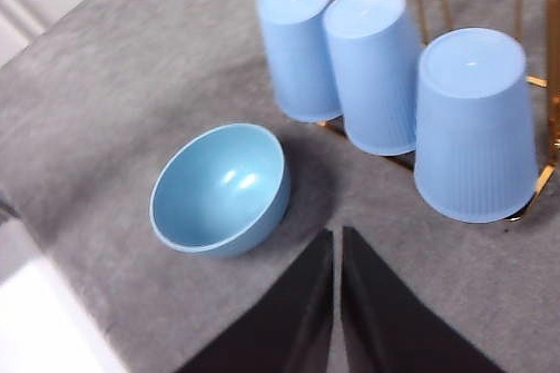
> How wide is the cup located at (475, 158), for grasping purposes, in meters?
0.064 meters
